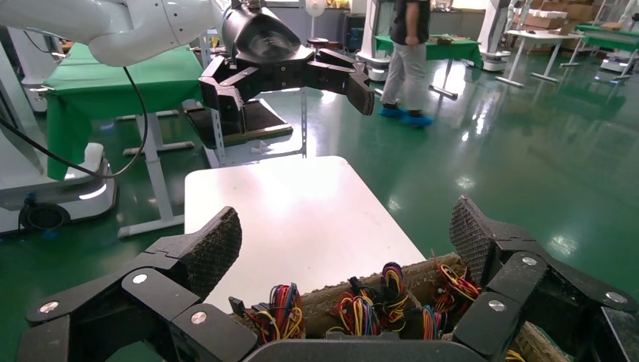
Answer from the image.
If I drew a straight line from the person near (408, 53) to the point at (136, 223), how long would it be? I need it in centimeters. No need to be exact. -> The point at (136, 223) lies at a distance from the person near (408, 53) of about 263 centimeters.
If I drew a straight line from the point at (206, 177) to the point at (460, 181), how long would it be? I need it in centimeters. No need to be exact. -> The point at (460, 181) lies at a distance from the point at (206, 177) of about 187 centimeters.
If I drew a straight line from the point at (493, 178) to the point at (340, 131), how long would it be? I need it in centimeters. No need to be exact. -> The point at (340, 131) lies at a distance from the point at (493, 178) of about 133 centimeters.
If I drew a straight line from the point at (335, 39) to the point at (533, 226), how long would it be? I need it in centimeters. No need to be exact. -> The point at (533, 226) lies at a distance from the point at (335, 39) of about 471 centimeters.
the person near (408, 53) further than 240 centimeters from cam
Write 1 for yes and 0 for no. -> 1
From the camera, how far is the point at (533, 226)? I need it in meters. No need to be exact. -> From where the picture was taken, the point at (533, 226) is about 1.97 meters away.
